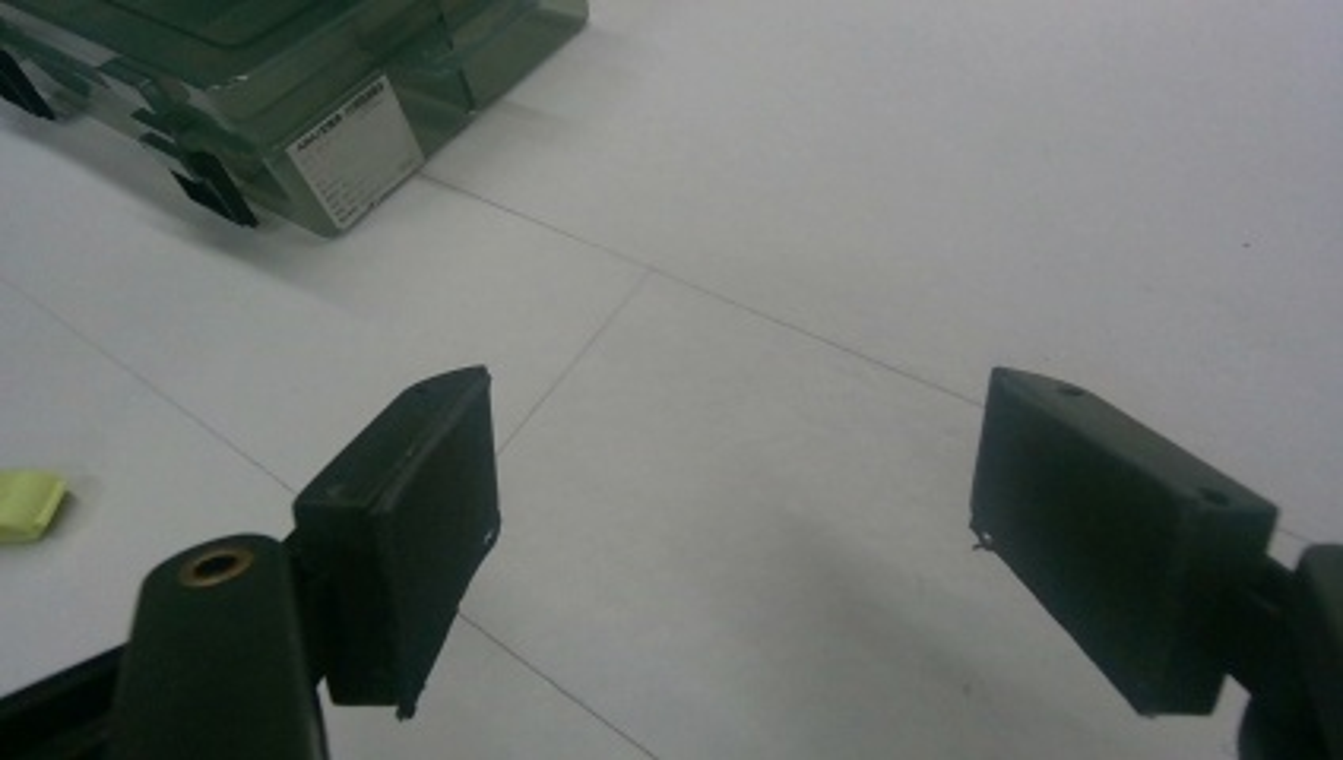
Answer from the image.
The 3D distance between the box at pixel <292, 99> and the white label at pixel <356, 153> comes to 0.8 in.
The camera's distance to the white label at pixel <356, 153> comes out to 7.4 in.
The real width of the white label at pixel <356, 153> is roughly 1.3 in.
